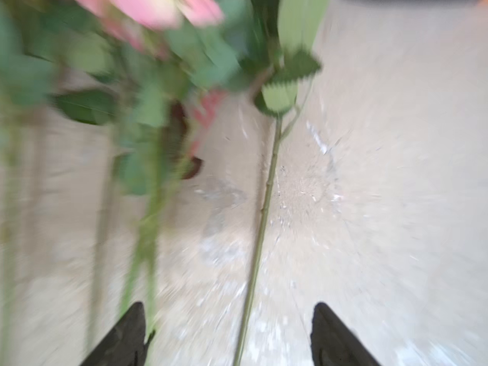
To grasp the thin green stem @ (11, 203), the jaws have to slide left.
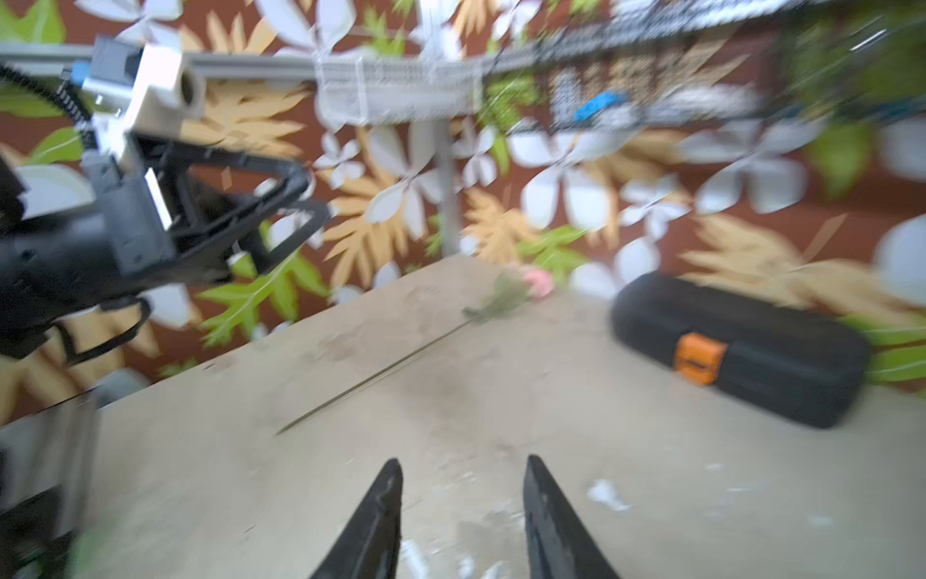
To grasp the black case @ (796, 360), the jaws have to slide right.
